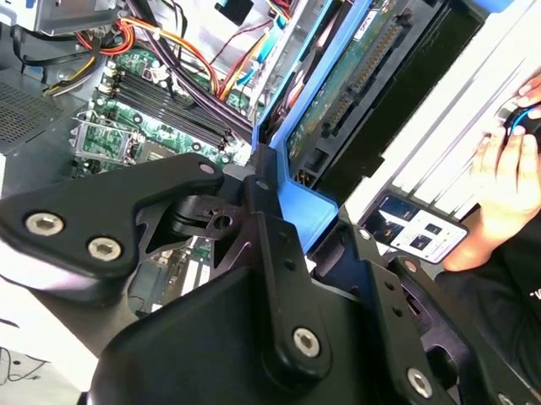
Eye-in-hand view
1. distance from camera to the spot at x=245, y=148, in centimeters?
41.2 centimeters from the camera.
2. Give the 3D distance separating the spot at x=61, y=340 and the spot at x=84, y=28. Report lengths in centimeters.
It comes to 28.8 centimeters.
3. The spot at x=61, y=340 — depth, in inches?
Estimated at 2.4 inches.
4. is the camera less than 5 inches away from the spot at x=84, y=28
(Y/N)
N.
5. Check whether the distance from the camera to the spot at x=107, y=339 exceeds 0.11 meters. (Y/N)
N.
